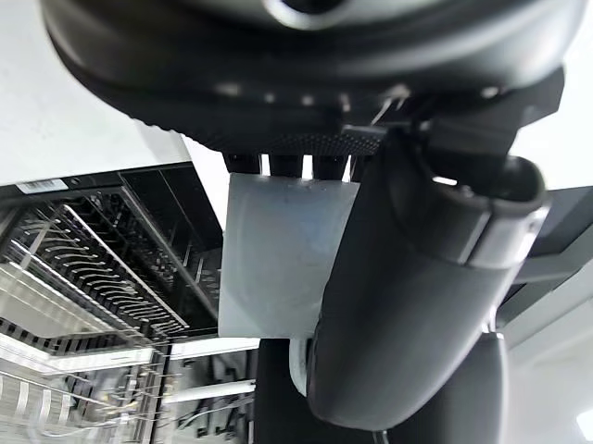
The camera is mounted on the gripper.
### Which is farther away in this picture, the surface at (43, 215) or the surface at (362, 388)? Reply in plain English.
The farther one is the surface at (43, 215).

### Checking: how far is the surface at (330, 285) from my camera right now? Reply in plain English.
That's 0.069 m.

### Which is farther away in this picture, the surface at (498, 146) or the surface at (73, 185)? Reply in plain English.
The surface at (73, 185), it's more distant.

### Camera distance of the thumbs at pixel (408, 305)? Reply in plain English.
Approximately 0.052 m.

